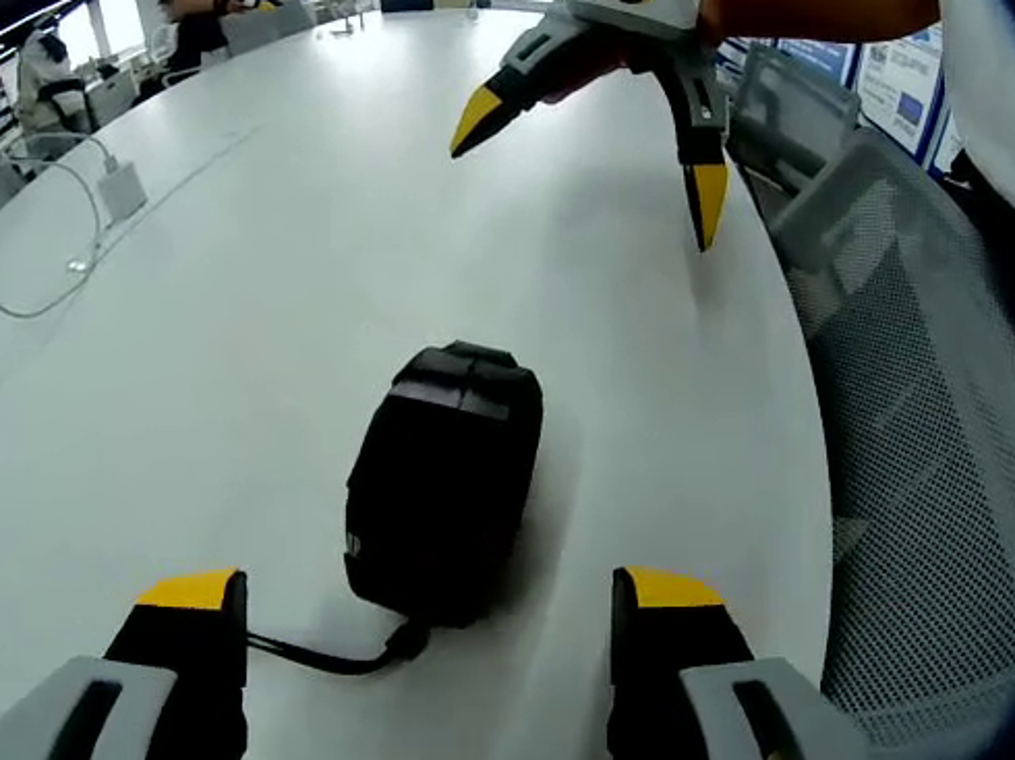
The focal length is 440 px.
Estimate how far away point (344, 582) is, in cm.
15.9
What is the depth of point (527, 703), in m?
0.127
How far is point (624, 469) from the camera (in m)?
0.186
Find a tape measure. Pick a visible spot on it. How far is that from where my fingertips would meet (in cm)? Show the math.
Where the fingertips would meet: at (458, 579), depth ~ 11.6 cm
Tape measure: at (446, 475), depth ~ 10.0 cm
Ahead = object depth - fingertip depth = 10.0 - 11.6 = -1.6 cm
Right of the fingertips ~ -0.3 cm
Down from the fingertips ~ -3.5 cm
Total distance = sqrt(ahead**2 + right**2 + down**2) = sqrt((-1.6)**2 + (-0.3)**2 + (-3.5)**2) = 3.9 cm
